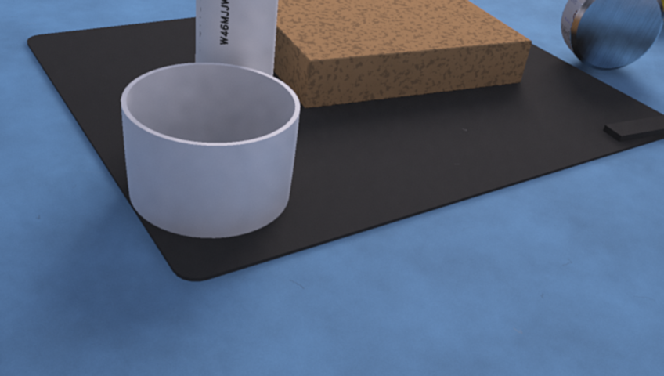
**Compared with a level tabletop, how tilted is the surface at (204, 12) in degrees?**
~90°

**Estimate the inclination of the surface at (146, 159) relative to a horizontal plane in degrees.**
~89°

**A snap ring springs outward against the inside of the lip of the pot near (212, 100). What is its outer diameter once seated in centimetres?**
~9.5 cm

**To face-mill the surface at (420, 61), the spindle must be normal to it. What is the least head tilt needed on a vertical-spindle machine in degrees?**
~90°

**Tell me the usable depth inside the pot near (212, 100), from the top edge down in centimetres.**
~5.9 cm

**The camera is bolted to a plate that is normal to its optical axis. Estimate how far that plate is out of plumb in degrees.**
~34°

